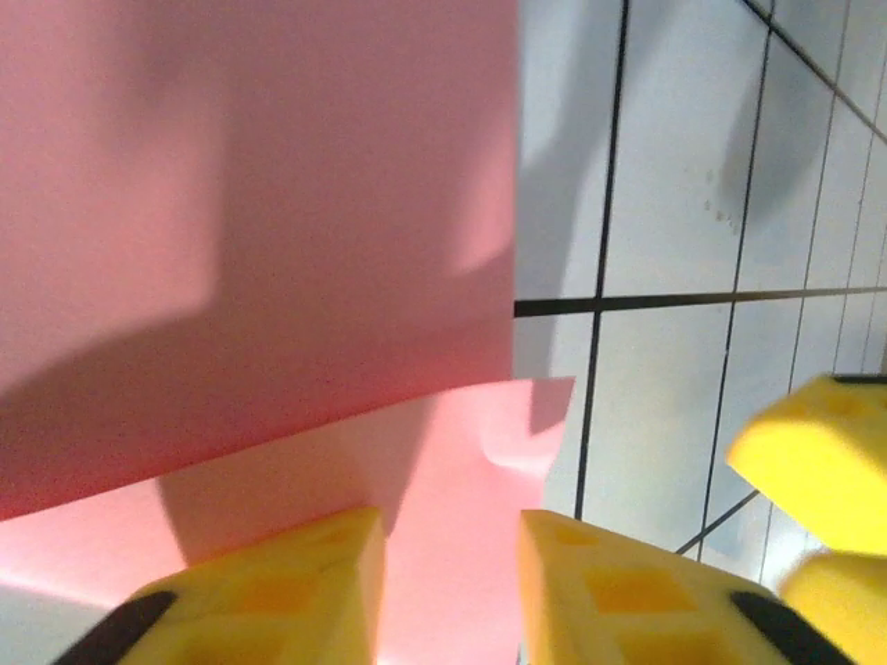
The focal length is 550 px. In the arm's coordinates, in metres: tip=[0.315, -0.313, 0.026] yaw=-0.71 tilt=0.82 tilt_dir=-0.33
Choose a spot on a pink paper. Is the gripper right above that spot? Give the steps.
Pink paper: pixel (451, 463)
Spot straight below the gripper: (411, 515)
Offset right in the picture: about 0.008 m
Offset up in the picture: about 0.009 m
Picture right, in the arm's axes = (cos(yaw), sin(yaw)) = (cos(-0.71), sin(-0.71)) = (0.758, -0.652)
Picture up, in the arm's axes = (-sin(yaw), cos(yaw)) = (0.652, 0.758)
Move = offset right * picture right + offset up * picture up = 0.008 * (0.758, -0.652) + 0.009 * (0.652, 0.758) = (0.012, 0.002) m
Goal = tip + move = (0.315, -0.313) + (0.012, 0.002) = (0.327, -0.311) m
Distance to move = sqrt(0.012^2 + 0.002^2) = 0.012 m
Lined up (within 0.02 m)? 0.012 < 0.02, so yes
